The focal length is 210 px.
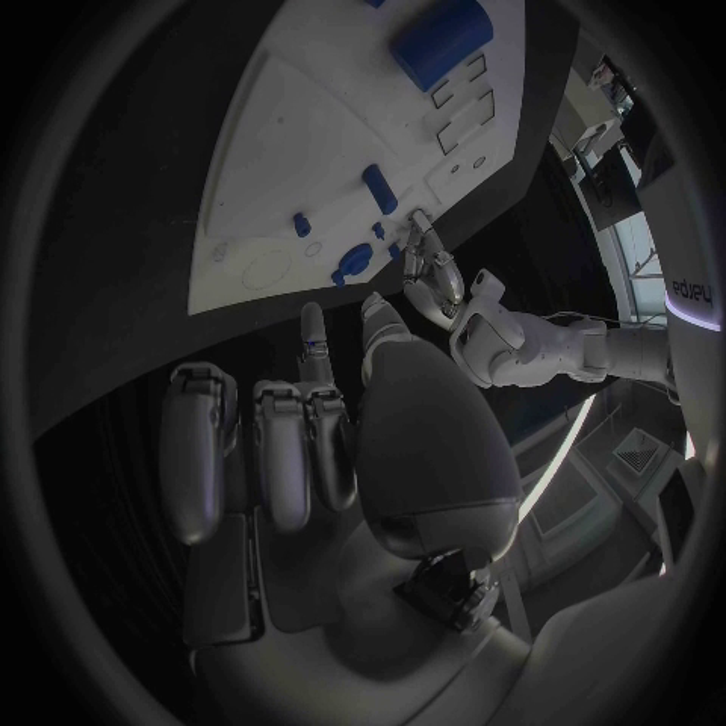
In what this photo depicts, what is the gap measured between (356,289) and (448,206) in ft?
0.868

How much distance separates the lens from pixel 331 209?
0.176 meters

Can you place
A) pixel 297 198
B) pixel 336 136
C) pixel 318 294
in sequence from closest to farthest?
pixel 336 136
pixel 297 198
pixel 318 294

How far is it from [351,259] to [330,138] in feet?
0.636

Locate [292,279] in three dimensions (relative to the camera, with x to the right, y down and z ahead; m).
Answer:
(-0.095, -0.097, 0.273)

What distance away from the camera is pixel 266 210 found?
0.429 feet

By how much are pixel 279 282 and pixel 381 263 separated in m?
0.249

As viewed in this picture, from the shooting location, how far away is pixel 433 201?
275mm

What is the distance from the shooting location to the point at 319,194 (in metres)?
0.148

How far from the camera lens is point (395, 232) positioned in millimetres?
318

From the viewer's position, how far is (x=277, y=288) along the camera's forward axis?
0.881 feet

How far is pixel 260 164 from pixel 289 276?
0.169 m

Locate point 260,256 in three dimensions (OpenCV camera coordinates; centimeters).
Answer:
(-10.4, -9.1, 19.0)

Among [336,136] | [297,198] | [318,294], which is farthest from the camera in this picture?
[318,294]

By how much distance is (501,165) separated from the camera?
242 mm

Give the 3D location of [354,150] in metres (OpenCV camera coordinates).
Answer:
(-0.003, -0.132, 0.124)

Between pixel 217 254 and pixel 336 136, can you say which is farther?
pixel 217 254

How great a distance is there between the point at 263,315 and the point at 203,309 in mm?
131

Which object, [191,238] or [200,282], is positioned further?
[200,282]

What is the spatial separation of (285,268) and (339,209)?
9.6 cm

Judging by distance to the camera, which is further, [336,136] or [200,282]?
[200,282]

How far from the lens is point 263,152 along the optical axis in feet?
0.293

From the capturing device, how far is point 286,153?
99mm
